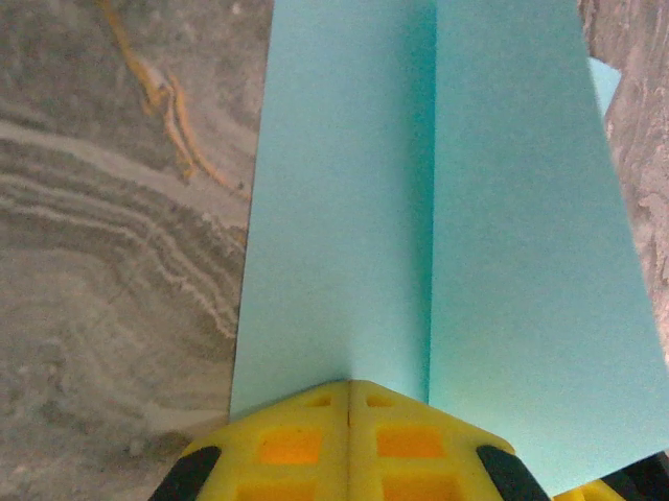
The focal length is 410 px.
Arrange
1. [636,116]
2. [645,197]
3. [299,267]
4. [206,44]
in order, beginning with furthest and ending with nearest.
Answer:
[645,197]
[636,116]
[299,267]
[206,44]

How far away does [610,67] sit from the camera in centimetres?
10.9

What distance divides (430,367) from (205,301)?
0.207 ft

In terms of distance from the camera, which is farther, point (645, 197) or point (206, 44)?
point (645, 197)

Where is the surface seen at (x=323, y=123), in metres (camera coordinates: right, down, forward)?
(-0.003, -0.020, 0.064)

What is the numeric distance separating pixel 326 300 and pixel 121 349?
0.035 metres

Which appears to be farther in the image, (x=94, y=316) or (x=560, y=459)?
(x=560, y=459)

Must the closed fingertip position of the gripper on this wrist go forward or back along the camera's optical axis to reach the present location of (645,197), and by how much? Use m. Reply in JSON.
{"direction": "forward", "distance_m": 0.069}

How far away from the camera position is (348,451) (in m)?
0.063

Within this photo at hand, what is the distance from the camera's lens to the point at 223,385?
2.82 inches

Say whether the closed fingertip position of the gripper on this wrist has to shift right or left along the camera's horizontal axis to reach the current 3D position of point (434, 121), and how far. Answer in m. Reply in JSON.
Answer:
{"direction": "right", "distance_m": 0.017}

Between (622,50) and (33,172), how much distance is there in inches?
5.31

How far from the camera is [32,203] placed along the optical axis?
0.150ft

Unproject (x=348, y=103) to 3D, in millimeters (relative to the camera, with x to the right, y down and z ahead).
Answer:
(1, -24, 66)

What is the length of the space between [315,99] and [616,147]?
11.5 centimetres

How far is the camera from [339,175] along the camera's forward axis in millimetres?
69

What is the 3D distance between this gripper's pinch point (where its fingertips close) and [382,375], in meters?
0.011

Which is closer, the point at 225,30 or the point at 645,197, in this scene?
the point at 225,30

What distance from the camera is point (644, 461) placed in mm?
160

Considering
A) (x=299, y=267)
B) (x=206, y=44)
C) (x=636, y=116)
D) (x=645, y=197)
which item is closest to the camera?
(x=206, y=44)

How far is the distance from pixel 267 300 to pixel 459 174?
0.046 metres

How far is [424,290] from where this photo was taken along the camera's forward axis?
9.5 cm

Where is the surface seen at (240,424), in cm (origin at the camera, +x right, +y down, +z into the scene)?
(-1.7, 3.0, 7.1)

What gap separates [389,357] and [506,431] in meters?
0.030

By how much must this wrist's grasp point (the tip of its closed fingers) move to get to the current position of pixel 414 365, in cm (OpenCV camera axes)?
(1.7, -0.7, 0.8)

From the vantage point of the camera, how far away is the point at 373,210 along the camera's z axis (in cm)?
7.7

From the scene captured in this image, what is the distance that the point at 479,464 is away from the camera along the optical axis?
0.059 metres
